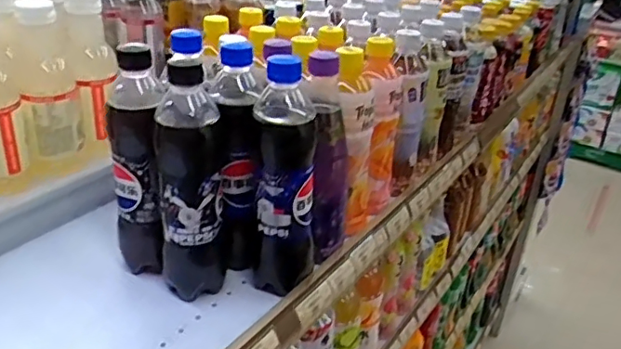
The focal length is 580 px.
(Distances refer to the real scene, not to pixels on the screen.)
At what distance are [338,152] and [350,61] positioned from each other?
0.345 feet

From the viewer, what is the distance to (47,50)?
0.67m

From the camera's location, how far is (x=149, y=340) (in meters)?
0.52

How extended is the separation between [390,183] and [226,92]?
285mm

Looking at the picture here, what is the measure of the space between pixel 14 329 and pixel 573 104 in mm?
1918

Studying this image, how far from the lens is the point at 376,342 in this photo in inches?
34.58

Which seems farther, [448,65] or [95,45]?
[448,65]

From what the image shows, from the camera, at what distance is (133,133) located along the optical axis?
1.772 feet

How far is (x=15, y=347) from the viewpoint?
20.02 inches

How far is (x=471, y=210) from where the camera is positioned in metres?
1.27

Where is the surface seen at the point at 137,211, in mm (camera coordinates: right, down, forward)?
(-169, 36, 563)

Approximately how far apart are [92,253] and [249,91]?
251 mm

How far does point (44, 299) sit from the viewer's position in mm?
563

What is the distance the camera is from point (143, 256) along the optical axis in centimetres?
59.5

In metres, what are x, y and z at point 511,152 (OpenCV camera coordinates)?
(0.537, -0.058, 1.538)

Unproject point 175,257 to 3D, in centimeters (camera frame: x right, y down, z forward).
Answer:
(-13.0, 8.0, 55.4)

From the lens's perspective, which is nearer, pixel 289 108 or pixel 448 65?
pixel 289 108

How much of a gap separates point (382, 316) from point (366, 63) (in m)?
0.42

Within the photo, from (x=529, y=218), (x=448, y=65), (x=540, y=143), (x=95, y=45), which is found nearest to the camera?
(x=95, y=45)

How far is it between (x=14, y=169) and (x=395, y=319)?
62.2cm

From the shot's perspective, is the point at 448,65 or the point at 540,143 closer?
the point at 448,65

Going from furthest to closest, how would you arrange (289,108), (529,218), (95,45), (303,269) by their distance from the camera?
1. (529,218)
2. (95,45)
3. (303,269)
4. (289,108)

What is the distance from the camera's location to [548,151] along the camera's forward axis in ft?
6.64
